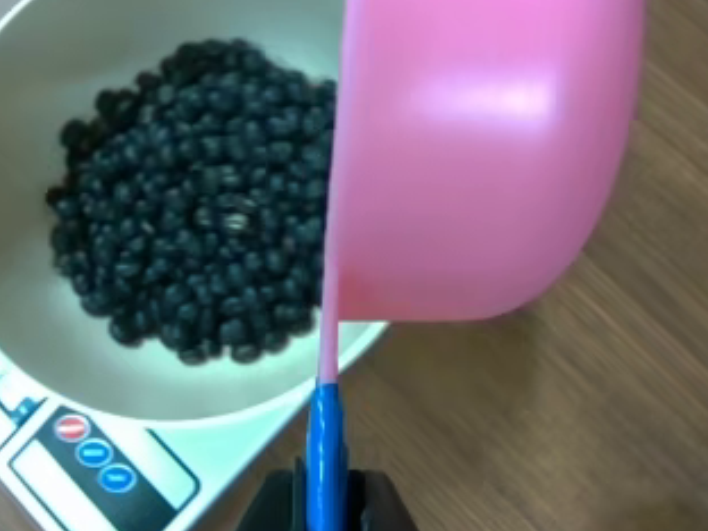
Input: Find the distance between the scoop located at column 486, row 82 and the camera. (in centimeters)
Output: 9.0 cm
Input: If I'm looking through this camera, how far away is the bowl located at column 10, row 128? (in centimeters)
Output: 26.3 cm
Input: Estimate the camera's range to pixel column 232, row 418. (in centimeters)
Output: 22.1 cm
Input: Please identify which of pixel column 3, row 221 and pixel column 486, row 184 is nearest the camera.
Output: pixel column 486, row 184
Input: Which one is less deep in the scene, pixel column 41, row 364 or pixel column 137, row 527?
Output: pixel column 41, row 364
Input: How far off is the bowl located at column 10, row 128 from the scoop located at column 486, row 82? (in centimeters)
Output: 22.6 cm
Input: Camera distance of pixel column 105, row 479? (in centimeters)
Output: 30.0 cm
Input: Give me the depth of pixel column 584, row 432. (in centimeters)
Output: 31.7 cm
